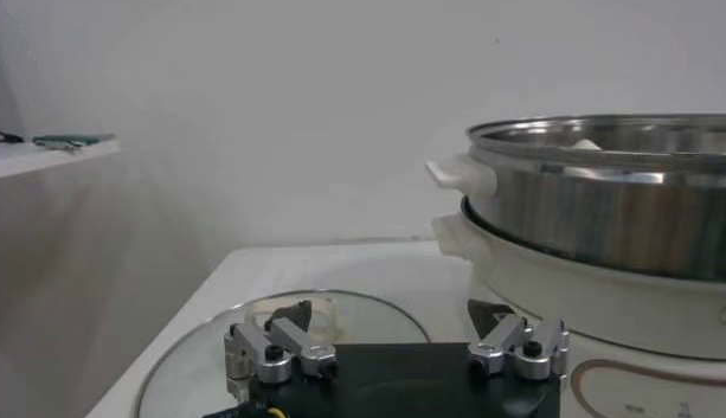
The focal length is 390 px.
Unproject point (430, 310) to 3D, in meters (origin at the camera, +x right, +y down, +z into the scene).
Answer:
(0.084, 0.126, 0.478)

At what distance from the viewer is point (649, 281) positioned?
0.22 metres

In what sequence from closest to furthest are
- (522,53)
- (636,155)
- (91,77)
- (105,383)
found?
(636,155)
(522,53)
(91,77)
(105,383)

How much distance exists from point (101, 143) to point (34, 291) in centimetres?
46.3

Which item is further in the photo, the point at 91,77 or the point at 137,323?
the point at 137,323

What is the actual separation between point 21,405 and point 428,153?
1.02m

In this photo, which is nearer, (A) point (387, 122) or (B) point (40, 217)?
(A) point (387, 122)

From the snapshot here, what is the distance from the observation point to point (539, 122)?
0.44m

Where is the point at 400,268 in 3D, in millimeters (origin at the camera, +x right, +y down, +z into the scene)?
(58, 91, 596)

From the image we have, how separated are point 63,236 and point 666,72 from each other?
1.08 m

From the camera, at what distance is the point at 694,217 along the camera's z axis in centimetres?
20.8

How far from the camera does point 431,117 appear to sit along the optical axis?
2.098ft

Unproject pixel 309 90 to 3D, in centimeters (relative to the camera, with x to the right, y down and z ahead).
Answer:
(-8.6, -19.2, 63.7)

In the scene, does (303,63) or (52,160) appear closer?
(52,160)

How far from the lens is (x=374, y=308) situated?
0.48m

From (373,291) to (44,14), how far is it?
67.3 centimetres

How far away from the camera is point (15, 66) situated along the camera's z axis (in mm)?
649

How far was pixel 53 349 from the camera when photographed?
80.3 centimetres

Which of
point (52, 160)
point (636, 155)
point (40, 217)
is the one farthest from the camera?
point (40, 217)

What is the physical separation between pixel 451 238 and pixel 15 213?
809mm

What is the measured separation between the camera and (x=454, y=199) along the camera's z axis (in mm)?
677

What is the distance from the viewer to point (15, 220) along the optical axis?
0.72m

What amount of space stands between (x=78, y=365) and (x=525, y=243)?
940 millimetres
